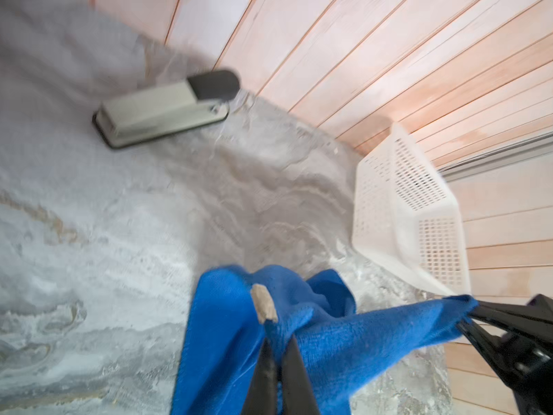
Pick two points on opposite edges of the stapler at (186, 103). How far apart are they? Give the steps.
True size ≈ 15.1 cm
Edges: (96, 128), (240, 89)
Size in the image = sqrt((240 - 96)^2 + (128 - 89)^2) = 149 px
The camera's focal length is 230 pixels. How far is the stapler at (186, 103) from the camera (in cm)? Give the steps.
Depth = focal length * true size / size in the image = 230 * 15.1 / 149 = 23.3 cm
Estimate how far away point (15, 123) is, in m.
0.190
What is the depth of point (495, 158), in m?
0.619
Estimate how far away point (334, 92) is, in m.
0.392
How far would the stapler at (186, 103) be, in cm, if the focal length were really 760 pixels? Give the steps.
Depth = focal length * true size / size in the image = 760 * 15.1 / 149 = 77.0 cm
